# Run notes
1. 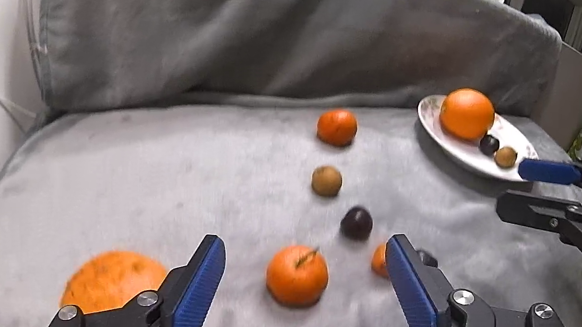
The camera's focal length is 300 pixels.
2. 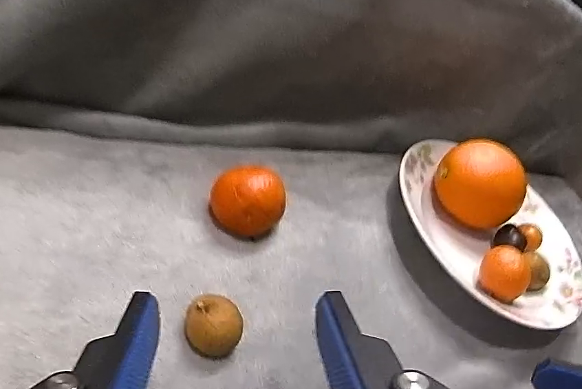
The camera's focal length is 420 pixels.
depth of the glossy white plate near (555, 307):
22.2 cm
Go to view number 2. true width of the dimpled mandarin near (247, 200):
4.1 cm
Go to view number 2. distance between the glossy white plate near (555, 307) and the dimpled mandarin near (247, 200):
22.4 cm
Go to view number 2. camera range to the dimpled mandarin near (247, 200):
21.6 cm
